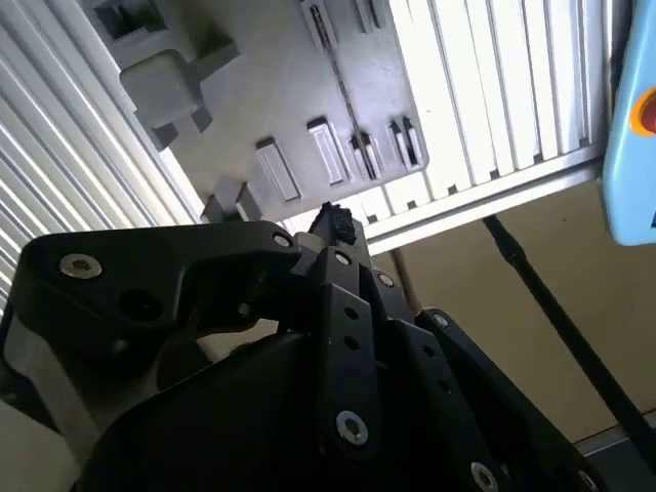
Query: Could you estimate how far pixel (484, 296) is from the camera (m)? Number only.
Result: 1.430
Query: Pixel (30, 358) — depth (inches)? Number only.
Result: 2.7
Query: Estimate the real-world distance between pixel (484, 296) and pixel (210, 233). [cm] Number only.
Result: 146.7
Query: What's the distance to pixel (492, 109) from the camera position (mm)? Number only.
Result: 339
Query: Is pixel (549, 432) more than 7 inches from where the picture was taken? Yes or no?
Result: no
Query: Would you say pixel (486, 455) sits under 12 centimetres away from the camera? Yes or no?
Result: yes
